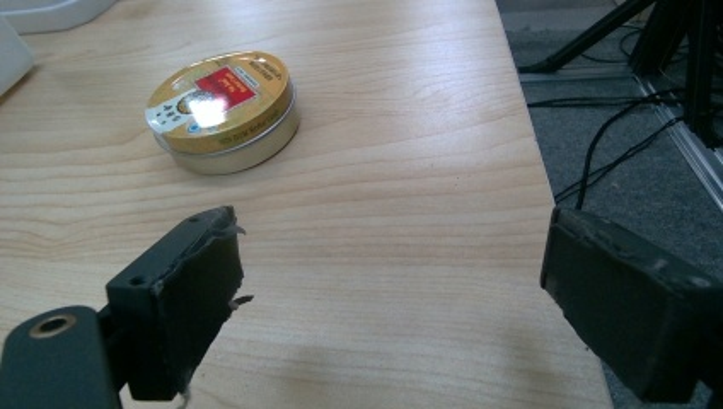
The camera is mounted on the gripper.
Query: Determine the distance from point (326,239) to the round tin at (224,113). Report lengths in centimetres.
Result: 7.5 centimetres
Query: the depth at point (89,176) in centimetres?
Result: 18.5 centimetres
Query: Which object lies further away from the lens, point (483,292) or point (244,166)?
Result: point (244,166)
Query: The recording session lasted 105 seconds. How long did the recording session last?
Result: 105 seconds
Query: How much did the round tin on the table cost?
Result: The photo doesn't show what the tin cost, so I can't tell.
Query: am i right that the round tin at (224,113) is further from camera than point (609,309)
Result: yes
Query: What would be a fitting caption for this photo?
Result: A robot gripper hovers over a wood-grain table with a gold-colored tin on it.
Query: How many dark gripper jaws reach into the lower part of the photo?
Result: There are two dark gripper jaws.
